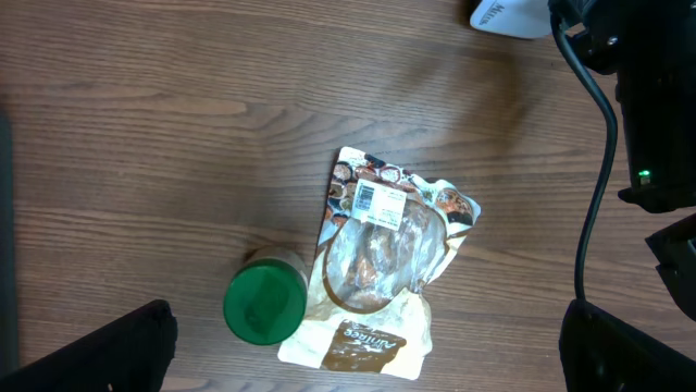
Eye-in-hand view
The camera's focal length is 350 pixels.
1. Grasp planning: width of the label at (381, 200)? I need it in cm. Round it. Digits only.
5
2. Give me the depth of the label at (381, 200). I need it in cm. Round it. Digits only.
34
